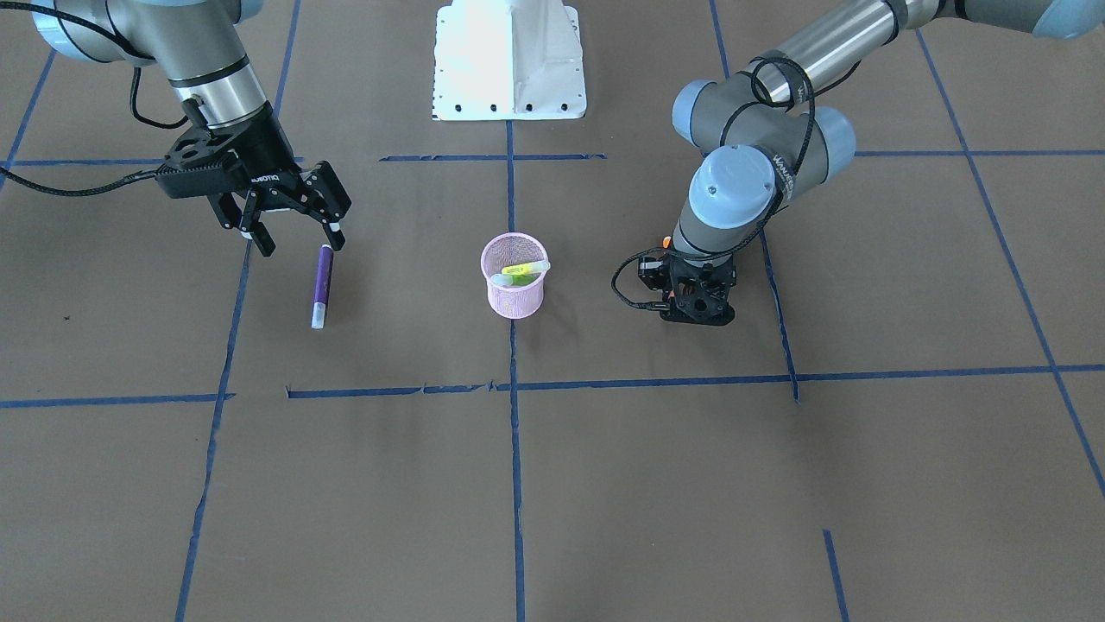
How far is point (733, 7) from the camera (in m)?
1.169
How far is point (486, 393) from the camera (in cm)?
82.9
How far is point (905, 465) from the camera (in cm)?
81.3
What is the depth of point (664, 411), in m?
0.827
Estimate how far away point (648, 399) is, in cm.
83.8
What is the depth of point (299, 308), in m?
0.871
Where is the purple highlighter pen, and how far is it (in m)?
(324, 275), 0.881 m
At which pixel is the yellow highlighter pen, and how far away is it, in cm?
(519, 269), 84.2 cm
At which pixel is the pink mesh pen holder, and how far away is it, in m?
(503, 250), 0.857 m
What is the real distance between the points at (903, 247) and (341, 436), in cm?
90.6
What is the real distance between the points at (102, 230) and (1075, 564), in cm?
144.5
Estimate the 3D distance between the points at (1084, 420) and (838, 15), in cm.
66.8
